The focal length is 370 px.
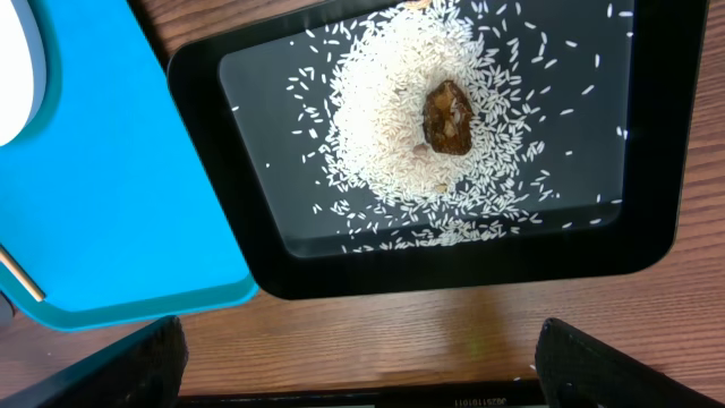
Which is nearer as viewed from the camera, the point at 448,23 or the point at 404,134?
the point at 448,23

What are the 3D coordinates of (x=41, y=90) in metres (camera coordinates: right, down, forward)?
(-0.240, -0.085, 0.274)

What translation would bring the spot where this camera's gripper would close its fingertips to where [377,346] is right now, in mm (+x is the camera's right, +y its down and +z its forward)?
(17, 100, 249)

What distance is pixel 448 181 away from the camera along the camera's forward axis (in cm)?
25.4

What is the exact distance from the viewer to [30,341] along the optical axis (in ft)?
1.460

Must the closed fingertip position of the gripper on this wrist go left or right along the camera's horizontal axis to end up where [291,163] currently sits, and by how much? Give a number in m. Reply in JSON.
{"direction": "left", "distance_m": 0.049}

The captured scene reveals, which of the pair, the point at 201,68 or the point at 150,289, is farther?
the point at 150,289

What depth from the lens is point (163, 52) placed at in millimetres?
250

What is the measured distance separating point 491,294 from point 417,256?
69mm

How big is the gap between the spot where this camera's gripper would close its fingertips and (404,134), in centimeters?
17.1

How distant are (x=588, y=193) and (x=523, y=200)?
0.040 metres

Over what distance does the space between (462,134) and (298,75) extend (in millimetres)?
111

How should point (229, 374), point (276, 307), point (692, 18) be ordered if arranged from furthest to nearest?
point (229, 374) > point (276, 307) > point (692, 18)

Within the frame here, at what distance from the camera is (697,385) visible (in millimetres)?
299

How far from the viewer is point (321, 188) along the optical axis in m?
0.274

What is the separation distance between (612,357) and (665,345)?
301 millimetres

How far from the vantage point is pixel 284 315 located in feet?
1.141

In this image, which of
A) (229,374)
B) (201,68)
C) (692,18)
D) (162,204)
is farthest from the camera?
(229,374)

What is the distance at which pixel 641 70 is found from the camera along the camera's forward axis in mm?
201

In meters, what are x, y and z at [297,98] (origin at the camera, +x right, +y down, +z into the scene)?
(-0.041, -0.070, 0.246)

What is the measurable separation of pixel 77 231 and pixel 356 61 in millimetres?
309

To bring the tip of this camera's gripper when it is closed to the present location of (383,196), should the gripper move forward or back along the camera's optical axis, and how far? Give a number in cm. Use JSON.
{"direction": "forward", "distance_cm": 17.3}

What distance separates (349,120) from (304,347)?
23.5 cm

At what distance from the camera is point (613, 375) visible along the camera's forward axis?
6.7cm

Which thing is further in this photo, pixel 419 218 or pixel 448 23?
pixel 419 218

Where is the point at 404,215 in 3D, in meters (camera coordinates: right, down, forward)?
(0.034, 0.010, 0.273)

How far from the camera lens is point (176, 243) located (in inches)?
12.85
